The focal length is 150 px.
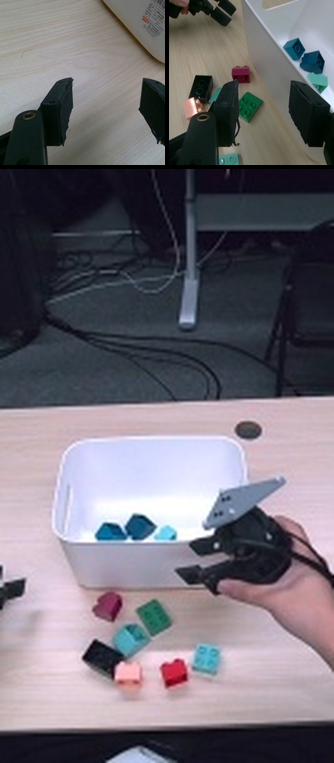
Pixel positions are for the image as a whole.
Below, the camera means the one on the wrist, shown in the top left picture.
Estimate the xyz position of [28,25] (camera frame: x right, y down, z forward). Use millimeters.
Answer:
(-61, -66, 174)

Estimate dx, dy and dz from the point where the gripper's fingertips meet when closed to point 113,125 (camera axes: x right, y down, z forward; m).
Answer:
(0.008, 0.031, 0.015)

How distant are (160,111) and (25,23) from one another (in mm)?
168

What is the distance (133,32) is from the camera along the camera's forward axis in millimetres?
171

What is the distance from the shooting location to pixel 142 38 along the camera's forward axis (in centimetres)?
16.0

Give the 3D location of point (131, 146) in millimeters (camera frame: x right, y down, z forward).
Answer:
(40, 52, 119)

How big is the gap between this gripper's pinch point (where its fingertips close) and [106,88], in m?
0.033

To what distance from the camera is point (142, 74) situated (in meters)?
0.158

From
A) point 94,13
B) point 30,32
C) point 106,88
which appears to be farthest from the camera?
point 94,13

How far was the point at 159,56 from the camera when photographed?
15.4 cm

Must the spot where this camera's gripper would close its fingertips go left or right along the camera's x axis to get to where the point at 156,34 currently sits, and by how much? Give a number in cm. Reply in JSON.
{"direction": "right", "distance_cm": 5.4}

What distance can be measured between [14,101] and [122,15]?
0.148m

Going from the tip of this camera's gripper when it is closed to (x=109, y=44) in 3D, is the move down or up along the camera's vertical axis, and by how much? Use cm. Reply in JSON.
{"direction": "up", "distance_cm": 5.1}

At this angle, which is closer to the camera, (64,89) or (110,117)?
(64,89)

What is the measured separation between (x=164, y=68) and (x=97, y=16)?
10.9 centimetres

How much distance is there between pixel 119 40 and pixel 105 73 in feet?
0.176

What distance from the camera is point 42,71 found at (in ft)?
0.480

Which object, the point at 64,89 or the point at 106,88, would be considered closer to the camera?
the point at 64,89

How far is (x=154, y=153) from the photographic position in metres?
0.119

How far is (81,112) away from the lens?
0.425 ft

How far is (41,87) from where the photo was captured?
0.138 m

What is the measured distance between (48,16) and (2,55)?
7.4cm

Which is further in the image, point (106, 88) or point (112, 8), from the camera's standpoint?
point (112, 8)

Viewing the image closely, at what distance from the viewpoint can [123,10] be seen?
0.552 feet

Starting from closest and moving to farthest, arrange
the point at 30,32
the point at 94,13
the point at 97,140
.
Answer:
the point at 97,140
the point at 30,32
the point at 94,13

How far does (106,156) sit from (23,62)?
0.370ft

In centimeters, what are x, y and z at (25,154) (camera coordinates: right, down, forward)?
(-1.8, 2.3, 4.9)
